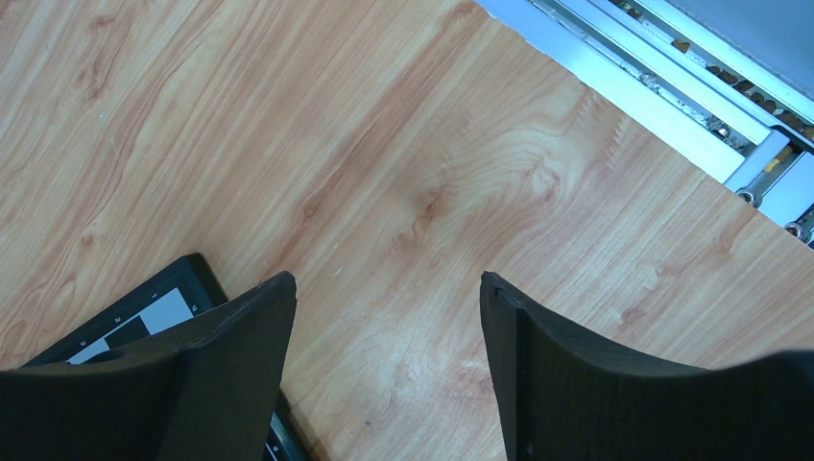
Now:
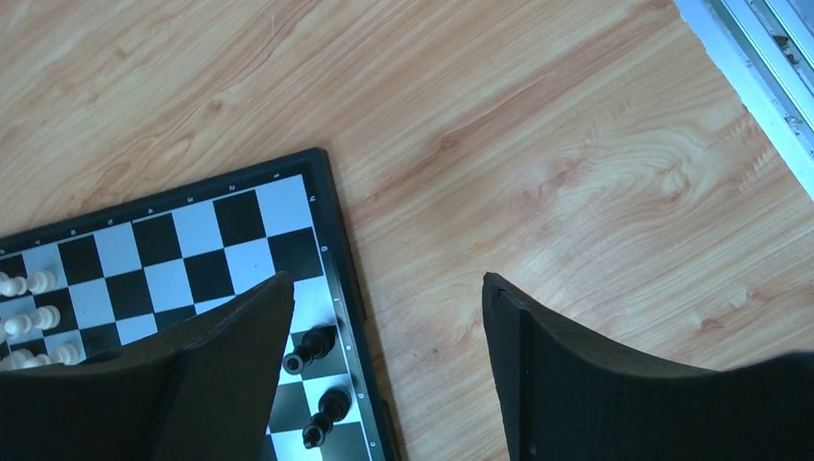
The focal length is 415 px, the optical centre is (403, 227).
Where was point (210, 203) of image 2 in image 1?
[102, 341]
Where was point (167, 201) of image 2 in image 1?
[64, 350]
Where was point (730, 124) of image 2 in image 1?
[575, 105]
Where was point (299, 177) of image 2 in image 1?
[176, 290]
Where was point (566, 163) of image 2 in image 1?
[430, 194]
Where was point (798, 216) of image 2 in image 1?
[677, 177]
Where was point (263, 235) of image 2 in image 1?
hidden
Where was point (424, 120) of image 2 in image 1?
[281, 194]
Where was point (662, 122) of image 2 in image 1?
[509, 123]
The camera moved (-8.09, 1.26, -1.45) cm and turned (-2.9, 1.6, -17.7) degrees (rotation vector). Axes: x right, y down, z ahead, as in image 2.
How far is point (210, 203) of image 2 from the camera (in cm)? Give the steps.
In image 1: (102, 341)
Lens distortion: small
Without the rotation = (102, 341) rotated by (2.9, -1.6, 17.7) degrees = (69, 222)
Disparity in x = 69 − 210 = -141 px
Pixels from centre = 69 − 403 = -334 px
Depth = (focal length × move right − pixels from centre × move ahead) / disparity = (415 × (-8.09) − (-334) × (-1.45)) / (-141) = (-3357.35 − 484.3) / (-141) = -3841.65 / (-141) = 27.2 cm
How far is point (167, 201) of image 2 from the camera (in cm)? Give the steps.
In image 1: (64, 350)
Lens distortion: small
Without the rotation = (64, 350) rotated by (2.9, -1.6, 17.7) degrees = (28, 219)
Disparity in x = 28 − 167 = -139 px
Pixels from centre = 28 − 403 = -375 px
Depth = (focal length × move right − pixels from centre × move ahead) / disparity = (415 × (-8.09) − (-375) × (-1.45)) / (-139) = (-3357.35 − 543.75) / (-139) = -3901.1 / (-139) = 28.1 cm
